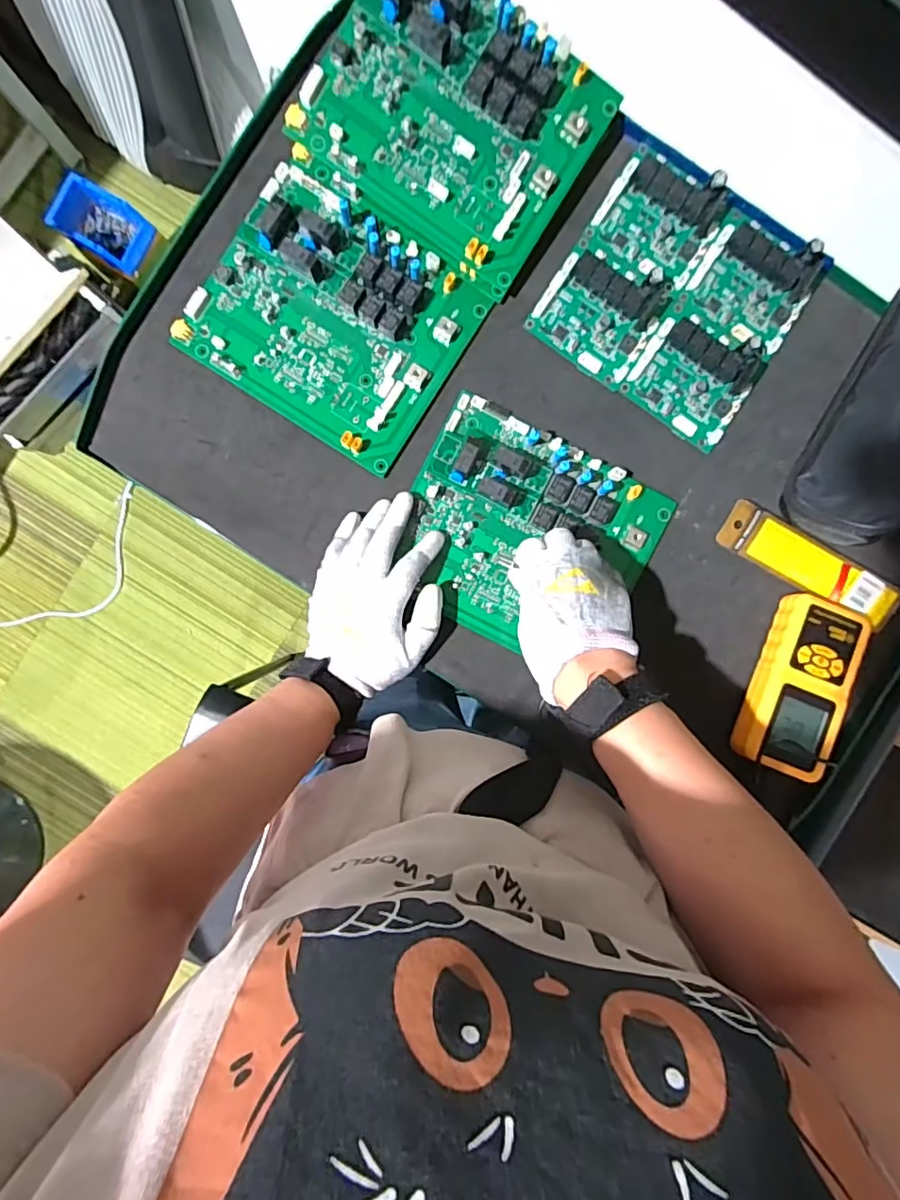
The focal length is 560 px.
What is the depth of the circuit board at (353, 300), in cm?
44.5
